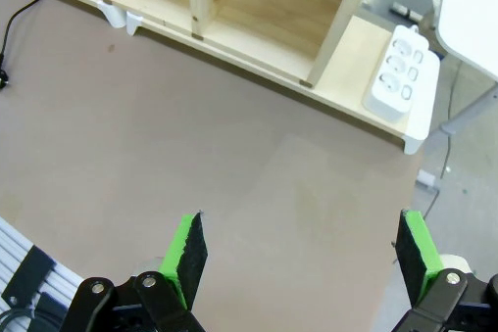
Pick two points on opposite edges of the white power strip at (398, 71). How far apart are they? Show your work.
True size ~ 7.3 cm
Endpoints: (378, 63), (418, 80)
Apparent size = sqrt((418 - 378)**2 + (80 - 63)**2) = 43 px
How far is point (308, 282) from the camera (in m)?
0.49
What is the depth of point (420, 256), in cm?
10.5
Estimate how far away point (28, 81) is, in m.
0.52
